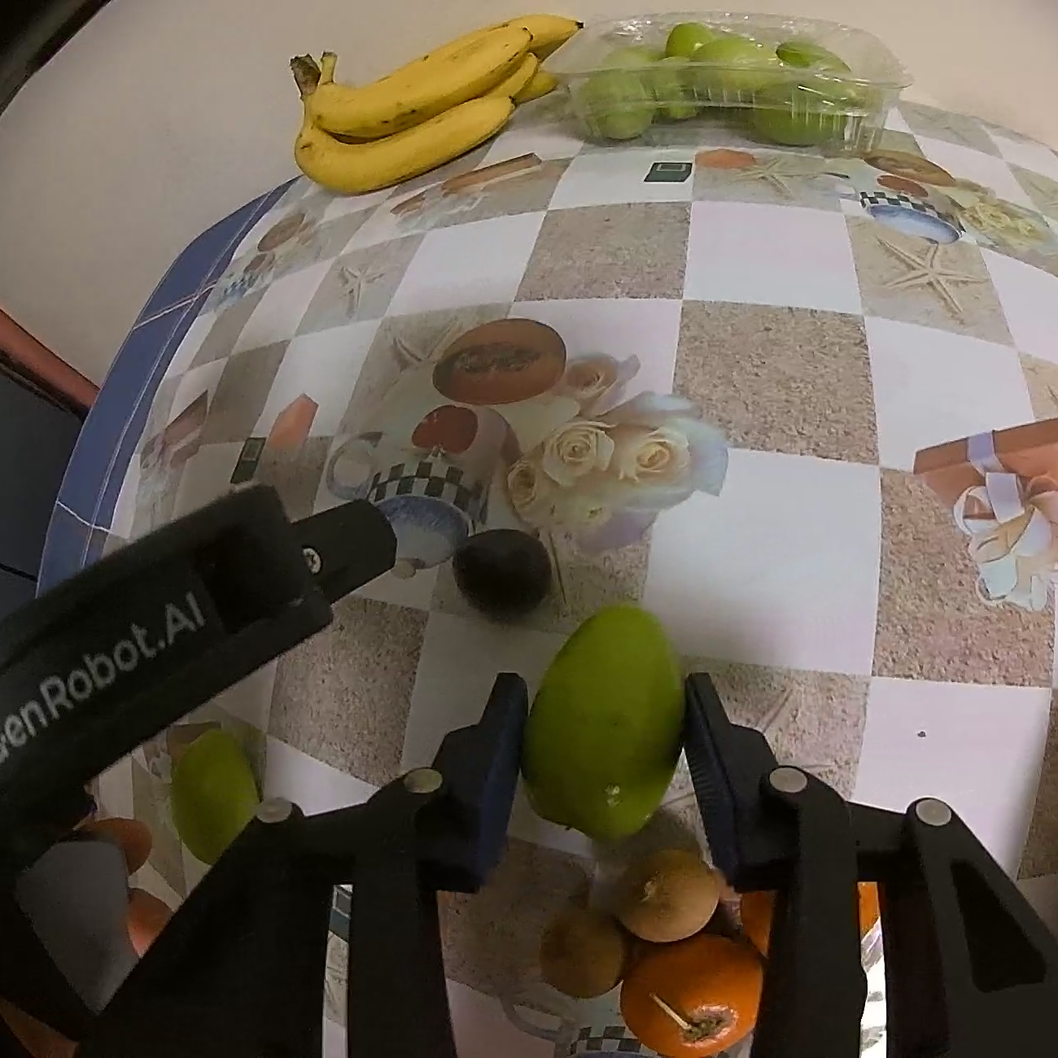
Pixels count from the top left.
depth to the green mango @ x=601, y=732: 99 mm
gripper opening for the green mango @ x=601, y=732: 35 mm
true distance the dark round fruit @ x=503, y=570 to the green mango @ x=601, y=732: 52 mm
